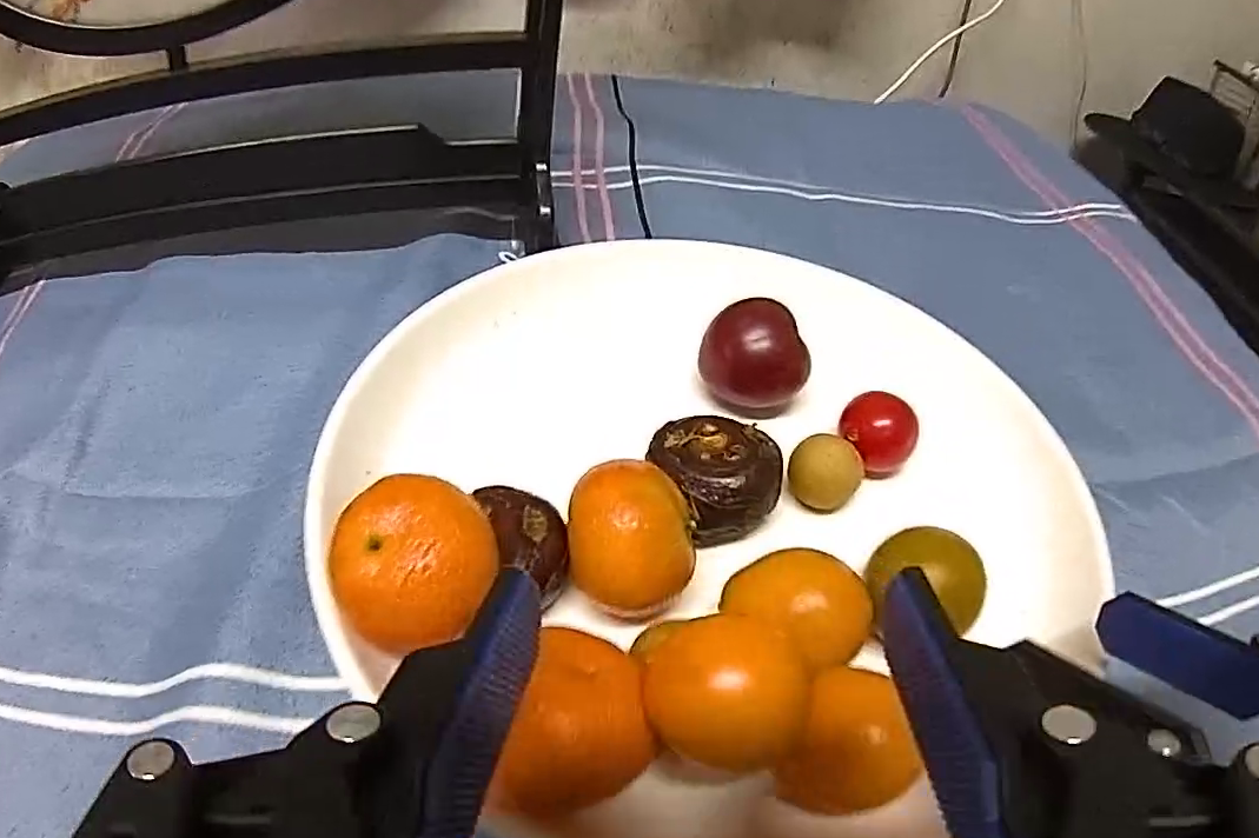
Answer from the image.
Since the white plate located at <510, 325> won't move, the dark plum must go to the left in the image to meet it.
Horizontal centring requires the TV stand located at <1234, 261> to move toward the left.
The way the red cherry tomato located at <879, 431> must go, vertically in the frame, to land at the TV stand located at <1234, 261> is up.
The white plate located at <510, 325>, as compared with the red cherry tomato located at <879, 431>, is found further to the left in the image.
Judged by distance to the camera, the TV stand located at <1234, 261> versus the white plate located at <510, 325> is farther.
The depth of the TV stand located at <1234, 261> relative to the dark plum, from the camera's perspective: farther.
